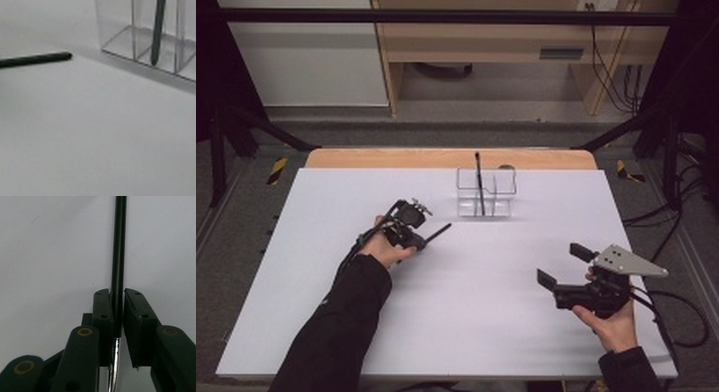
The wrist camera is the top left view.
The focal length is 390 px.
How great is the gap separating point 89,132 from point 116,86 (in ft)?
0.194

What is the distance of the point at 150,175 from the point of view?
0.260m

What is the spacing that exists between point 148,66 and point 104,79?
4.3 centimetres

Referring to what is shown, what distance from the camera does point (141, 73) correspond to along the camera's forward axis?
34.7 cm

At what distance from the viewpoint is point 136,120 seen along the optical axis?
0.302m

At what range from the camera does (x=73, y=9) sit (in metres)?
0.454

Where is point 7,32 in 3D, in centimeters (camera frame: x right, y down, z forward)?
(-10.0, -7.3, 42.5)

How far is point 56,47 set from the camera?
1.295 ft

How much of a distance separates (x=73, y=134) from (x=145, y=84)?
0.081 metres

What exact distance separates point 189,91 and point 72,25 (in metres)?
0.165

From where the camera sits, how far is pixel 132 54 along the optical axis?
1.164 ft

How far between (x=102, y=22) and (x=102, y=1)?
0.022m

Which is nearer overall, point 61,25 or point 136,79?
point 136,79

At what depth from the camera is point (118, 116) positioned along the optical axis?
1.007ft

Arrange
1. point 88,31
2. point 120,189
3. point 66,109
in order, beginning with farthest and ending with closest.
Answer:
1. point 88,31
2. point 66,109
3. point 120,189

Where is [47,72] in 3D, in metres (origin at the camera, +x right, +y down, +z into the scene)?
(-0.048, -0.024, 0.360)

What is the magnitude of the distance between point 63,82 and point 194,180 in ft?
0.485

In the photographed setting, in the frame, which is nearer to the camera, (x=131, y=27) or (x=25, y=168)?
(x=25, y=168)

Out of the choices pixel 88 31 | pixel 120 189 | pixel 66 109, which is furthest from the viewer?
pixel 88 31

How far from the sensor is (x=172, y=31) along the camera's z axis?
0.312 m

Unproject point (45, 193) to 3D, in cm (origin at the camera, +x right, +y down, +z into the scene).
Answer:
(-3.5, 6.2, 25.5)

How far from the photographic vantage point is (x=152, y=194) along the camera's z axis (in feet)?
0.814
